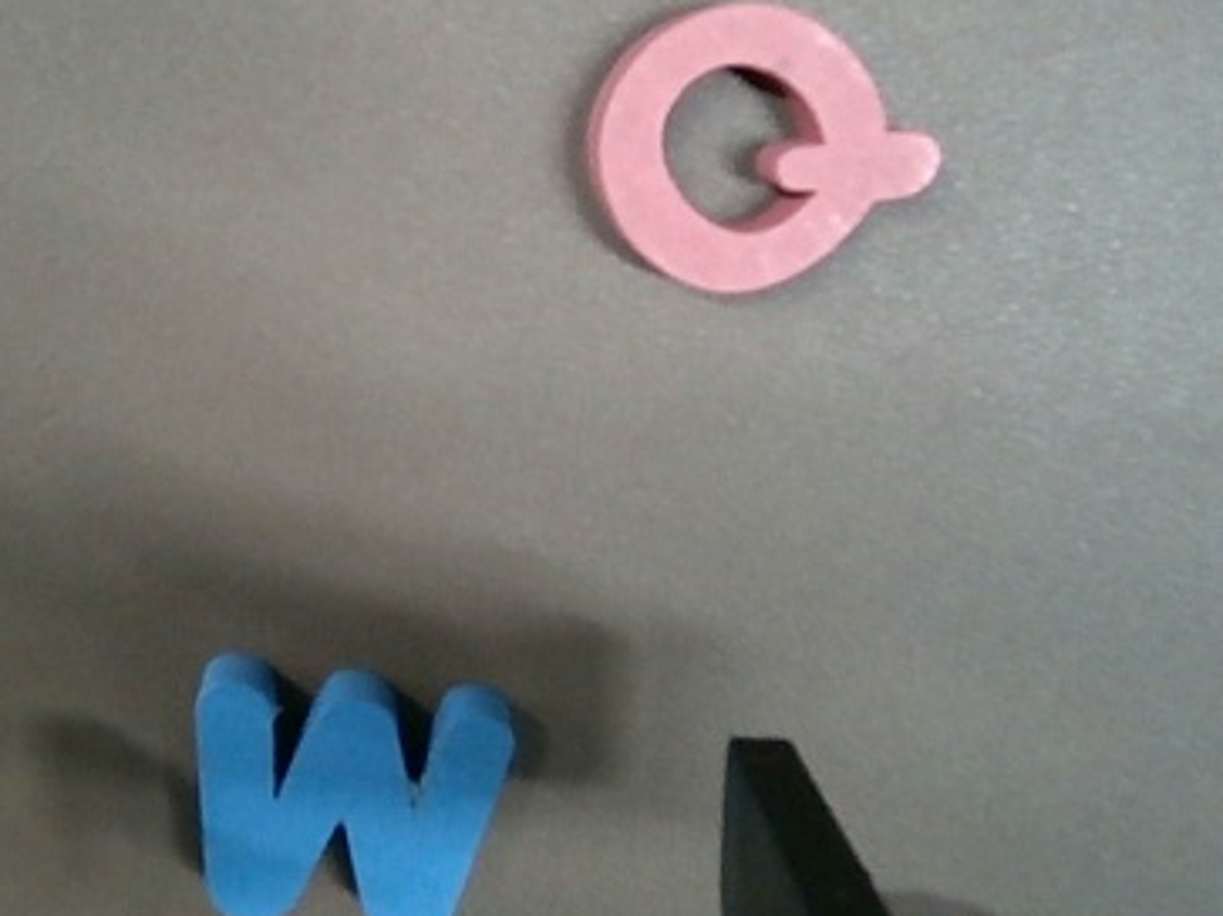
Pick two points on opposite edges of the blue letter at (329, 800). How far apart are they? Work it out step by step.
Actual size ≈ 3.5 cm
Endpoints: (199, 783), (486, 822)
Size in the image = √((486 − 199)² + (822 − 783)²) = 290 px
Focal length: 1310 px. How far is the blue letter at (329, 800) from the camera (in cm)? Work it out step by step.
Depth = focal length × actual size / size in the image = 1310 × 3.5 / 290 = 15.8 cm
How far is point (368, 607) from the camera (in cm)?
16.1
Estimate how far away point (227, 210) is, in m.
0.15
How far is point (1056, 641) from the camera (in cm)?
16.5
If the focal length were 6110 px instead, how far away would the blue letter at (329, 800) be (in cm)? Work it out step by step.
Depth = focal length × actual size / size in the image = 6110 × 3.5 / 290 = 73.7 cm
